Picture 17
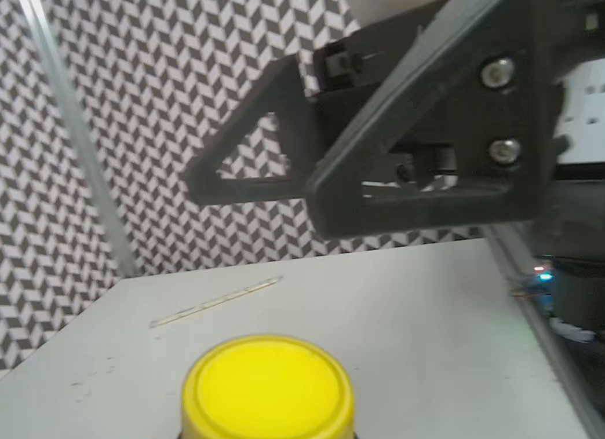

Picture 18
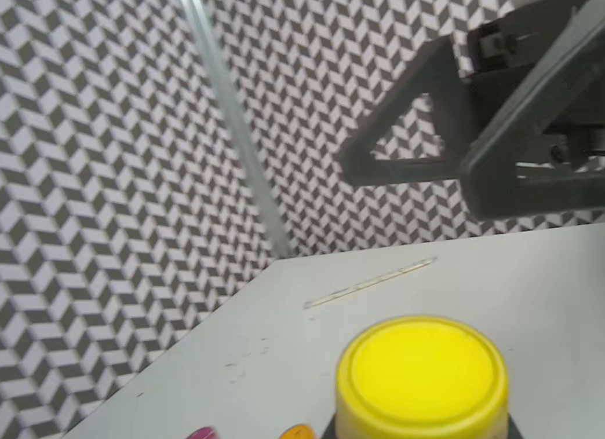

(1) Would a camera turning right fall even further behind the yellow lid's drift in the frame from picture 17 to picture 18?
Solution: no
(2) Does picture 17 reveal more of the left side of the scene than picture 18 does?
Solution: no
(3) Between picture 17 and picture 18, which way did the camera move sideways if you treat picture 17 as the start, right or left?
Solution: left
